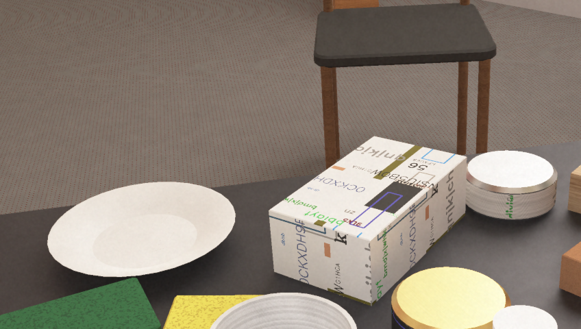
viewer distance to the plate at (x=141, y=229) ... 78 cm
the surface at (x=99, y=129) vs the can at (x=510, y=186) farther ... The surface at (x=99, y=129)
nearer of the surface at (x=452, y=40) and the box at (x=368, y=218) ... The box at (x=368, y=218)
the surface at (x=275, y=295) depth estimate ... 50 cm
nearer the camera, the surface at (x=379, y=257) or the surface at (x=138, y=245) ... The surface at (x=379, y=257)
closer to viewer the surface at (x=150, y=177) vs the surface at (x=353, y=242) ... The surface at (x=353, y=242)
